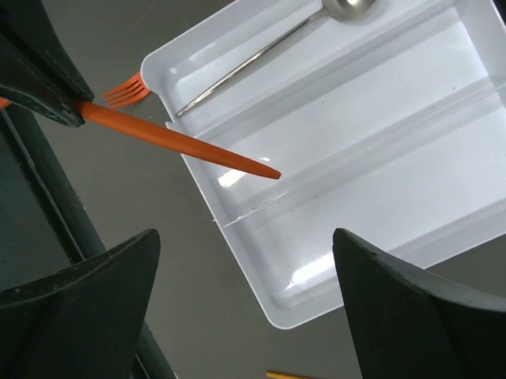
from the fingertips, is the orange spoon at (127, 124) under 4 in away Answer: yes
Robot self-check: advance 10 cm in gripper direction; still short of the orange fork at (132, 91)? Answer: yes
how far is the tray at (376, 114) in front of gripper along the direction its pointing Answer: Looks like 15.2 cm.
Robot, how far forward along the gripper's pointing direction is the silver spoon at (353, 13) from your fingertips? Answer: It's 20.2 cm.
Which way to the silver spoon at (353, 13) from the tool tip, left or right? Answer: Going by the photo, right.
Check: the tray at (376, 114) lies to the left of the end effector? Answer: no
